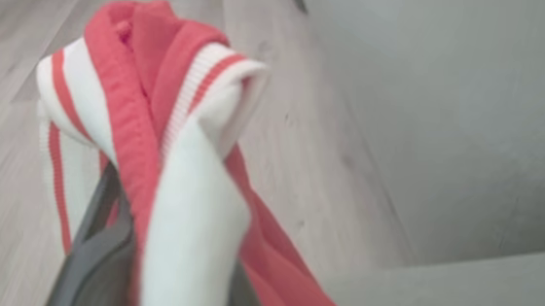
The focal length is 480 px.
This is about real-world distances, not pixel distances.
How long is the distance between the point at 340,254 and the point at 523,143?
408mm

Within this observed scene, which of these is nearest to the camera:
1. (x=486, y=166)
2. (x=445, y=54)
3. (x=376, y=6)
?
(x=486, y=166)

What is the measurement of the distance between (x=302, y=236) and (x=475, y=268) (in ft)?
1.773

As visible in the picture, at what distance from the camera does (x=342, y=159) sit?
3.505 ft

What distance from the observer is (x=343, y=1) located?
99.3 cm

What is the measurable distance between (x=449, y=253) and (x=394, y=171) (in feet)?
0.491

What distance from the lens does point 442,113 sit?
60.8 cm

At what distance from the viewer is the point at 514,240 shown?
54.6cm

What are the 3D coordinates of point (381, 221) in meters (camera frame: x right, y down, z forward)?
(0.185, 0.120, 0.932)

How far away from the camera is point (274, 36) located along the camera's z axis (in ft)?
5.069

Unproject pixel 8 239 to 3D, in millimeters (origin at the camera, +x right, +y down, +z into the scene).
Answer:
(-568, 195, 949)

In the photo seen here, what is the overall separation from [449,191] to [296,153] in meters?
0.534

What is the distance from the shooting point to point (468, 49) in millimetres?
668

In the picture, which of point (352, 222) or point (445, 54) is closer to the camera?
point (445, 54)

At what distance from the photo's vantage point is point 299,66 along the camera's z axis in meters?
1.389

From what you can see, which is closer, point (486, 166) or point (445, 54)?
point (486, 166)

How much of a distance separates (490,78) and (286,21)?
3.572ft

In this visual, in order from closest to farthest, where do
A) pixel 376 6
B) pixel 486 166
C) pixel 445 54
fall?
pixel 486 166
pixel 445 54
pixel 376 6

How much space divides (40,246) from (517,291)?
860mm

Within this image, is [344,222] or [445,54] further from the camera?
[344,222]

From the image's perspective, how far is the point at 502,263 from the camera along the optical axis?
1.287ft

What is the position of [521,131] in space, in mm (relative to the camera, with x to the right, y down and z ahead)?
(244, -23, 552)

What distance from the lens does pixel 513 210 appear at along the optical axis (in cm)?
54.1
